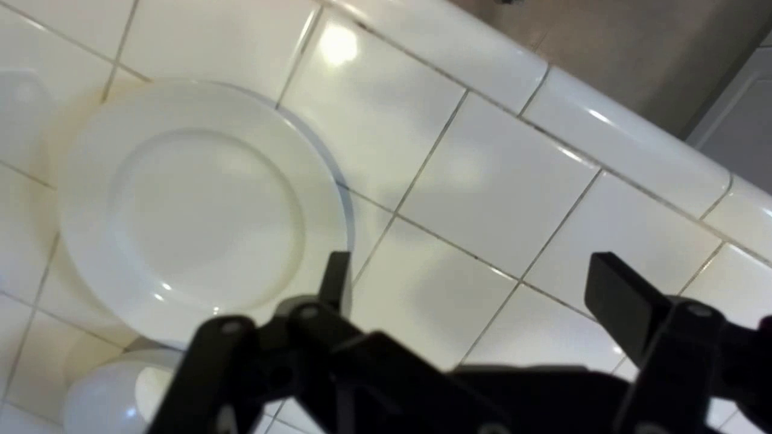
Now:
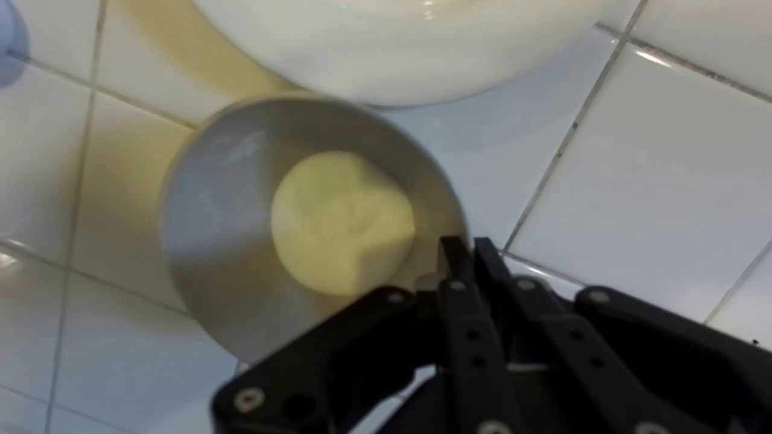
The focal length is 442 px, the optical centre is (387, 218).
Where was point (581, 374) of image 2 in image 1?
on the gripper
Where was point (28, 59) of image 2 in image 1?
out of view
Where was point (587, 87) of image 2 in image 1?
hidden
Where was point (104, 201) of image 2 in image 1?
[30, 365]
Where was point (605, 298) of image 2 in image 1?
on the gripper
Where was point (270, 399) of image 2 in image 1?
on the gripper
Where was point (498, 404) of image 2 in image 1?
on the gripper
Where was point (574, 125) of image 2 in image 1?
hidden
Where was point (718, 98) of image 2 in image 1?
hidden
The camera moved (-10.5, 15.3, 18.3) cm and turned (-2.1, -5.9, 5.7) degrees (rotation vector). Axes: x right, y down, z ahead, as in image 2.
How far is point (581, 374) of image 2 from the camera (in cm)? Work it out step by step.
In image 1: it moves with the camera, so can't triangulate
Depth: about 8.5 cm
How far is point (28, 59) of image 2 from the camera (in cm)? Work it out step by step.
In image 1: out of view, so can't triangulate
Depth: about 22.0 cm
